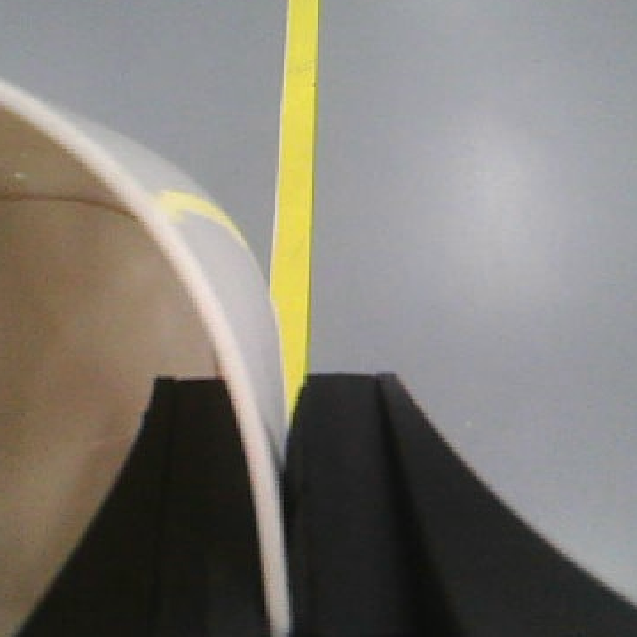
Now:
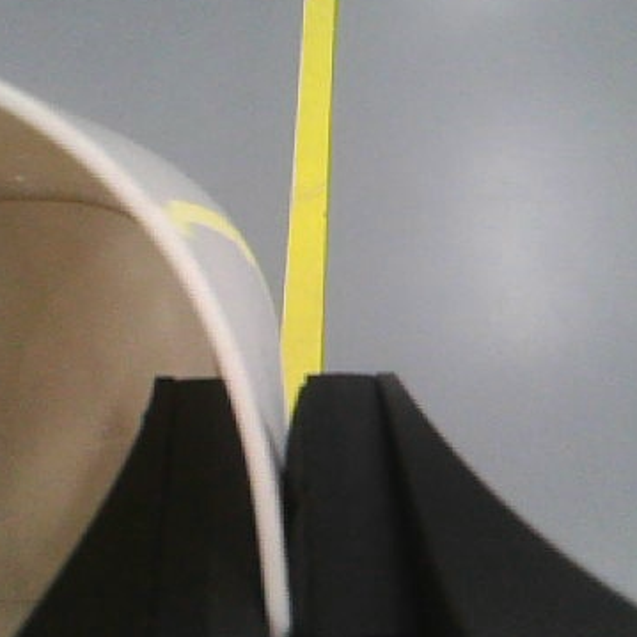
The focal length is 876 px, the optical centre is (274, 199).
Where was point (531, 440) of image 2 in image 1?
[496, 271]
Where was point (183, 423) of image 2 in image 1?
on the gripper
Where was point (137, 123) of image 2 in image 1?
[147, 23]
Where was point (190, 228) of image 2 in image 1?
moved
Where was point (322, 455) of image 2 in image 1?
on the gripper
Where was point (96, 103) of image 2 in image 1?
[110, 7]
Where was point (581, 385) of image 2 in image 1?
[540, 228]
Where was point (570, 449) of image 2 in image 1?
[529, 277]
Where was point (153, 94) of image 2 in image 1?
out of view
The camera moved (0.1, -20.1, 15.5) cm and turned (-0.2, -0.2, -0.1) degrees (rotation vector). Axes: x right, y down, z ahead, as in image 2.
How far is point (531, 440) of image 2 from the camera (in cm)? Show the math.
Same point in image 1: (496, 271)
Lens distortion: small
With the camera's turn undone = (496, 271) rotated by (0.2, 0.2, 0.1) degrees = (499, 268)
Parallax in y = 268 - 440 = -172 px
Pixels from centre = 268 - 199 = 69 px
Depth = (focal length * move down - pixels from centre * move ahead) / parallax = (876 * (-20.1) - 69 * 15.5) / (-172) = (-17607.6 - 1069.5) / (-172) = -18677.1 / (-172) = 108.6 cm
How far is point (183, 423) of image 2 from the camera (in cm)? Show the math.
Same point in image 1: it moves with the camera, so can't triangulate
Depth ≈ 10.2 cm
